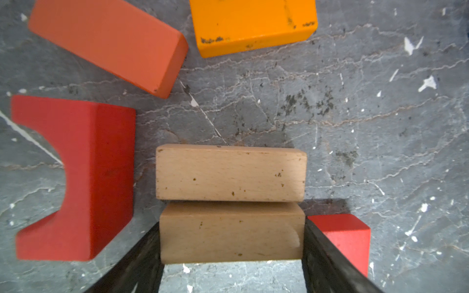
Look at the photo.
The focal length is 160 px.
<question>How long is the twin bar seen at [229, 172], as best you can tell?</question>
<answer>close to 7.5 cm</answer>
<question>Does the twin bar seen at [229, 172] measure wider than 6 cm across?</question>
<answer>no</answer>
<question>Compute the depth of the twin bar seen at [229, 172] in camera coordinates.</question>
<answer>It's about 8.1 cm away.</answer>
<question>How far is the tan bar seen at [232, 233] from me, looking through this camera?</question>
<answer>The tan bar seen at [232, 233] sits about 8.2 cm away.</answer>
